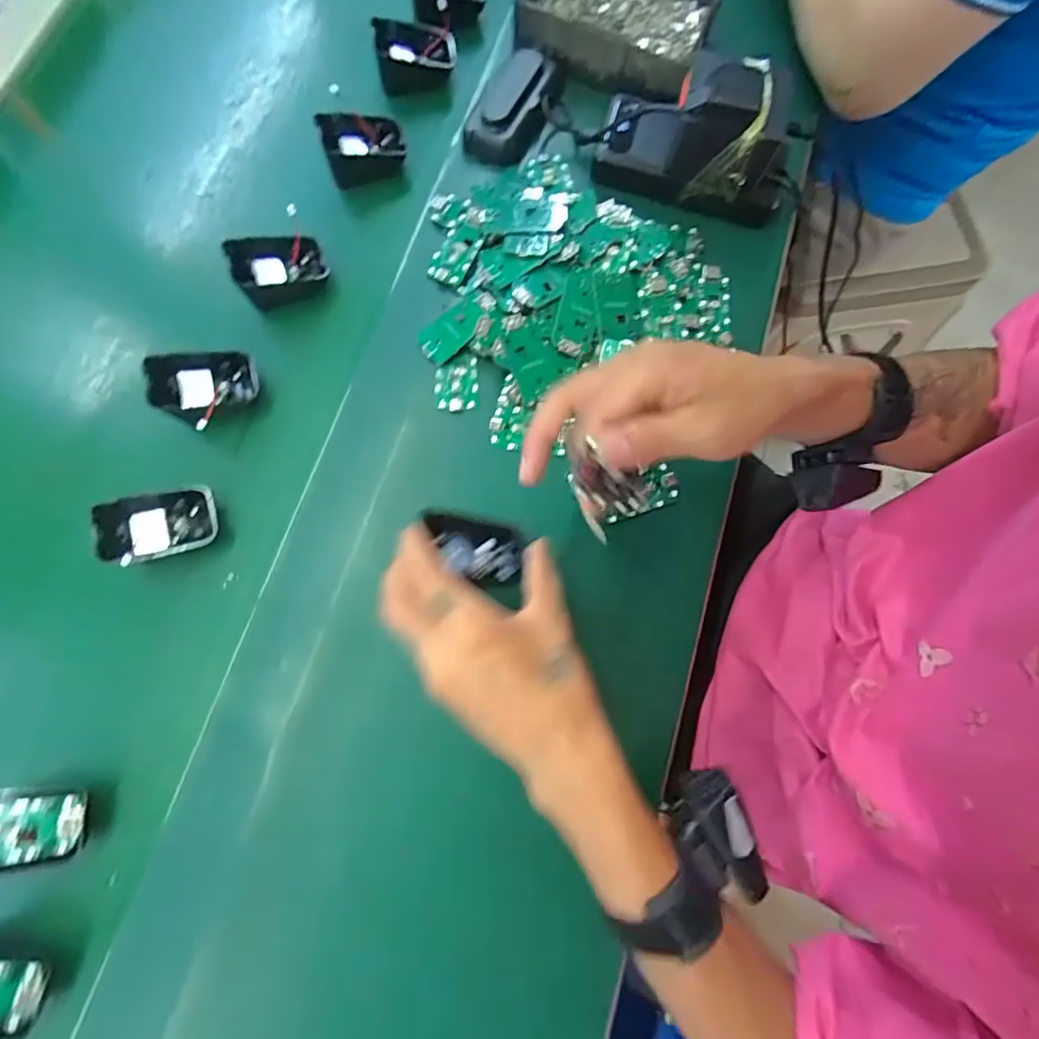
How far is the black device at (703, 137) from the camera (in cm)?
40.7
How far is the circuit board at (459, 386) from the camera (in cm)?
39.3
